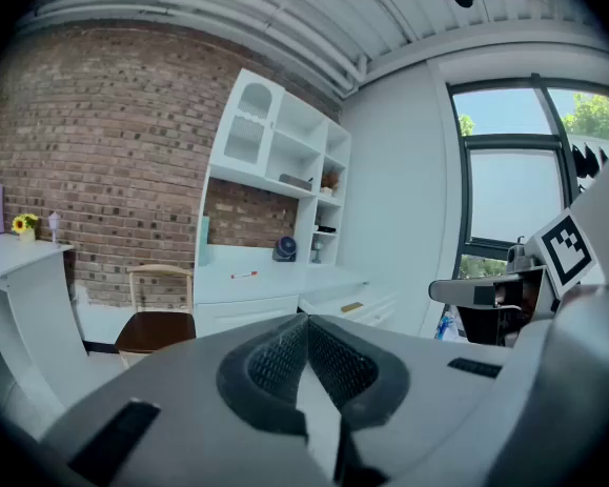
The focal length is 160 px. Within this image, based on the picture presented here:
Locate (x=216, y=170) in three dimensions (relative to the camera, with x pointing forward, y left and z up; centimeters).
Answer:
(75.9, 48.8, 39.6)

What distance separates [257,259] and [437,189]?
1.314 metres

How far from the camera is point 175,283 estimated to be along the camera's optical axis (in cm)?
87.4

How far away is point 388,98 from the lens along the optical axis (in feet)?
3.390

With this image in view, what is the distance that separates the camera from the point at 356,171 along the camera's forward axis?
1.302 meters

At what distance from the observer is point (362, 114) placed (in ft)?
4.110

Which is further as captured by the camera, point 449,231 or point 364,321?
point 449,231

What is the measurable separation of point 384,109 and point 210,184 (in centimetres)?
159.0

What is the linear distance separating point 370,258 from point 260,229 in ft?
2.892

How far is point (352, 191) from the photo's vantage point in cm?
131.9

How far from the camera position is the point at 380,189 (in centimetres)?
113.6

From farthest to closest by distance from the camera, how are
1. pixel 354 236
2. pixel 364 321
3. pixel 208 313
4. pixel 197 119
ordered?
pixel 354 236, pixel 197 119, pixel 364 321, pixel 208 313

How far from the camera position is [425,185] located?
34.87 inches

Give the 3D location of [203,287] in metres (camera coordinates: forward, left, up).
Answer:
(0.503, 0.359, -0.160)

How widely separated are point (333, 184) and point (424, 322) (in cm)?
120.4

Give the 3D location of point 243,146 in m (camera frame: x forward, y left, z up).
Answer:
(0.737, 0.330, 0.517)

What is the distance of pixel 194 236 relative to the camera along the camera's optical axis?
0.915 meters

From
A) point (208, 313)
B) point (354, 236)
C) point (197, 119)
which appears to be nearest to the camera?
point (208, 313)

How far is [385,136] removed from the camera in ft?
3.584

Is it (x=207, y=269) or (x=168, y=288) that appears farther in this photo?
(x=168, y=288)

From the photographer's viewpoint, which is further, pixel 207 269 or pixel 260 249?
pixel 260 249

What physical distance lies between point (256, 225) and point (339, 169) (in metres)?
0.833

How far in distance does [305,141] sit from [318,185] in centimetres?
48.2
